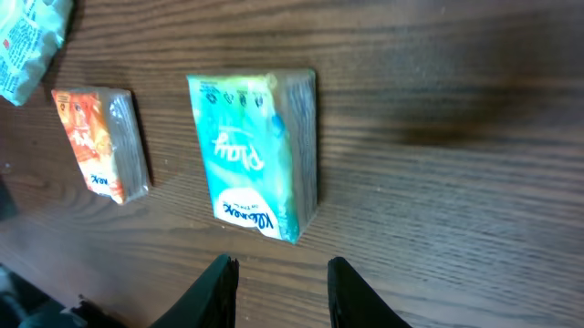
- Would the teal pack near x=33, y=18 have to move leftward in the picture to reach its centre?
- No.
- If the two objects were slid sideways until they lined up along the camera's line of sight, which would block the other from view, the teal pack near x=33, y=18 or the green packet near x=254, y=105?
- The green packet.
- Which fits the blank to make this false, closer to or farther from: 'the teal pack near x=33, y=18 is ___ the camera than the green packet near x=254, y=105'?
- Closer to.
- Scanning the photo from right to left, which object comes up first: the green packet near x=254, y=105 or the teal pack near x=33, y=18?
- The green packet.
